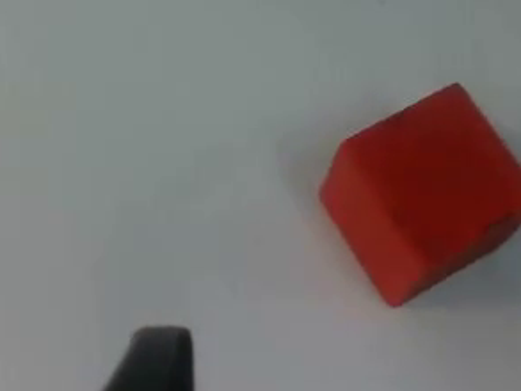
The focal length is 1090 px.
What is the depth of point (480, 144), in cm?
35.7
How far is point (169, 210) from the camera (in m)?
0.391
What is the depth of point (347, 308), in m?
0.380
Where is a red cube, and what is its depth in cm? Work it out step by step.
Position in the image: (425, 189)
Edge pixels: (348, 240), (502, 141)
Span in pixels = √((502 − 348)² + (240 − 141)²) = 183 px
True span ≈ 6.3 cm
Distance = focal length × true span ÷ span in pixels = 1090 × 6.3 ÷ 183 = 37.5 cm
